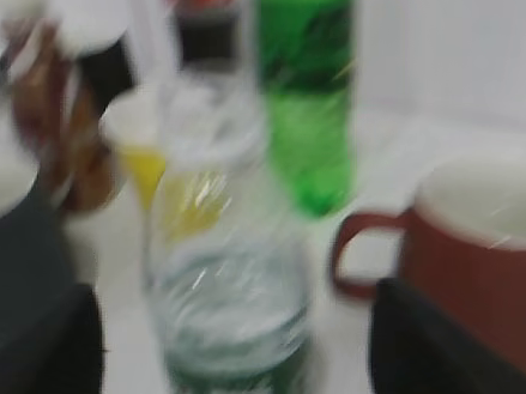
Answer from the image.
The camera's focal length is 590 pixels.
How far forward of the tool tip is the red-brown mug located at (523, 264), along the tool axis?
Approx. 77 millimeters
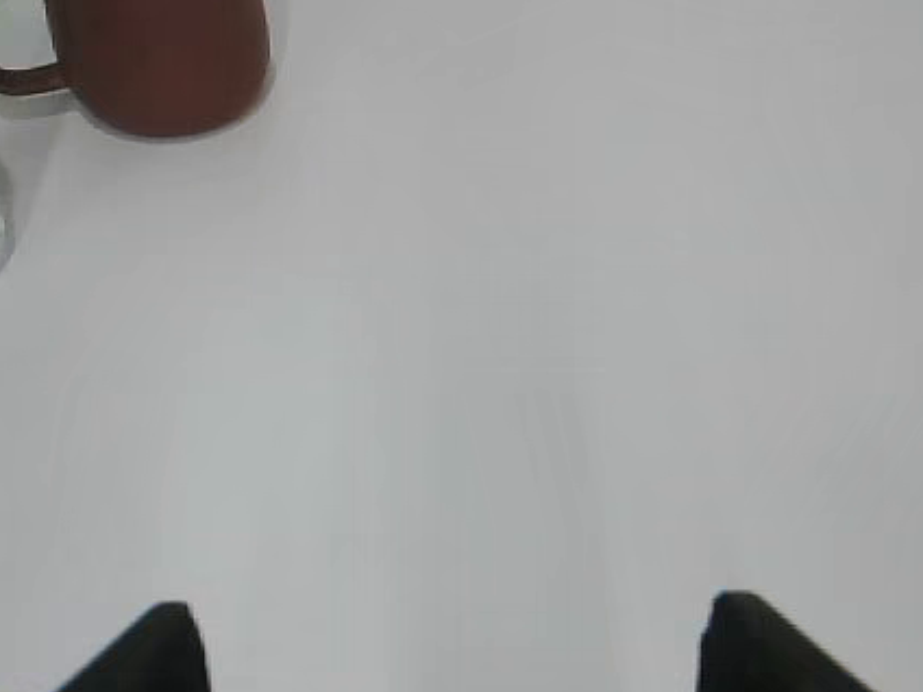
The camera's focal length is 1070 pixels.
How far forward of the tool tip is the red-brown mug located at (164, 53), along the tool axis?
Approx. 313 millimeters
